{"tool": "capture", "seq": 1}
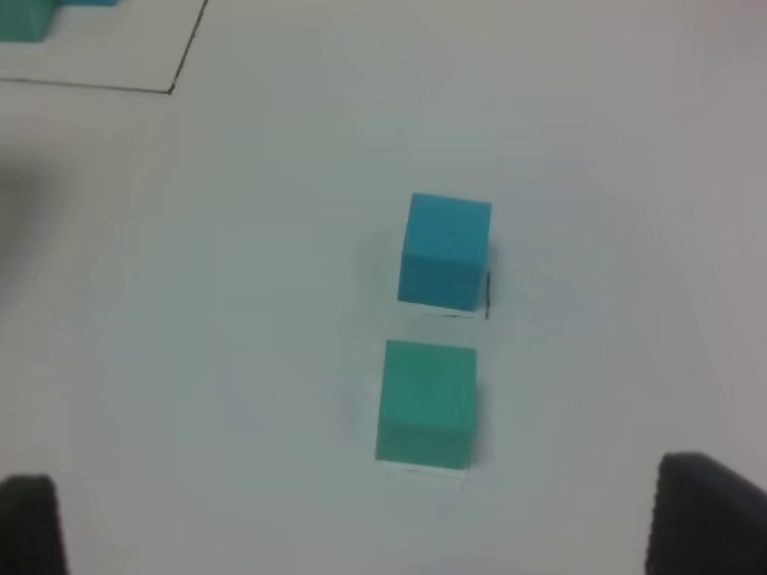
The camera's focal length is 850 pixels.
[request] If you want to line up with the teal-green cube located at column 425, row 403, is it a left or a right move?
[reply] right
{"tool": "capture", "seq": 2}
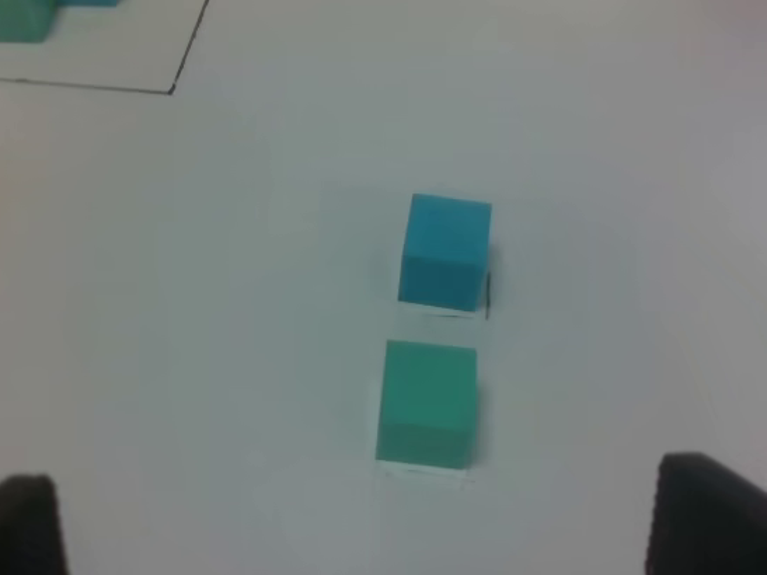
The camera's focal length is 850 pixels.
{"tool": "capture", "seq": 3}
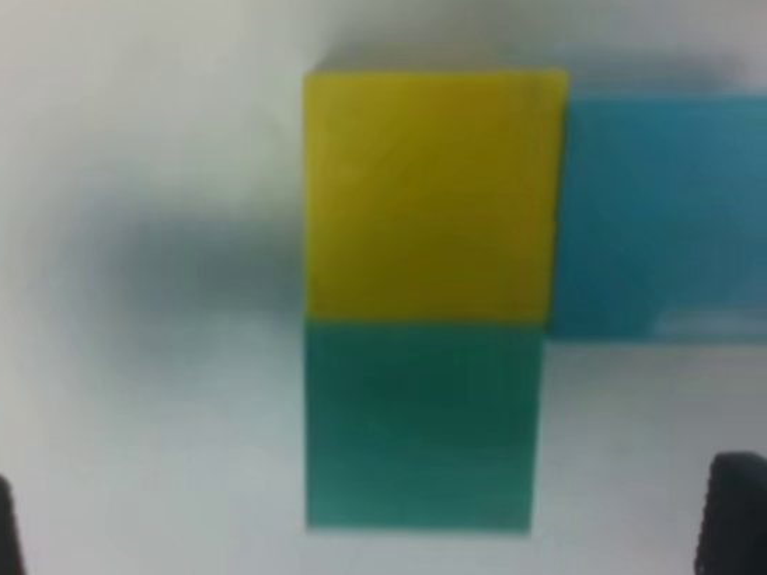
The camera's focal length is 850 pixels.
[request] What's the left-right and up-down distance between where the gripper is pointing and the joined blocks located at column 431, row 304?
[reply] right by 1.6 centimetres / up by 2.0 centimetres
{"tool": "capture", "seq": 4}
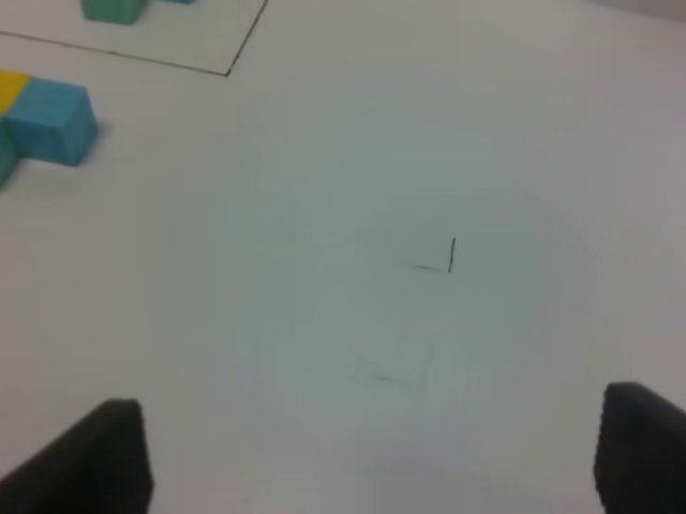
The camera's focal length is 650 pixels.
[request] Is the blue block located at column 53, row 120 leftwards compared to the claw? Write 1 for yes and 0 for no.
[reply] 1
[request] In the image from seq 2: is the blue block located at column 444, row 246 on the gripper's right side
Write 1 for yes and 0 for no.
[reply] 1
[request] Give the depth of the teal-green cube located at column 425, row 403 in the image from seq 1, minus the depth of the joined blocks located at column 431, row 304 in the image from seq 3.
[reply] 22.6 centimetres
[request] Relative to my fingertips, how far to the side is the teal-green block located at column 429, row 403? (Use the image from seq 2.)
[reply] right by 5.0 centimetres
